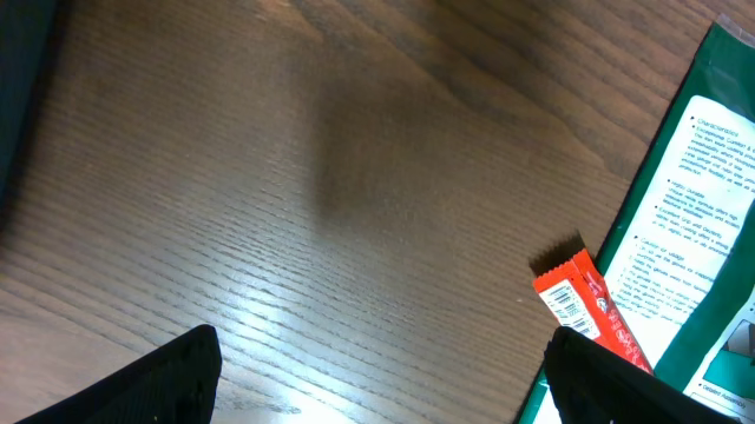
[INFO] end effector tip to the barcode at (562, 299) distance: 13.4cm
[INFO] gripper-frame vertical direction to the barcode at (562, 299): down
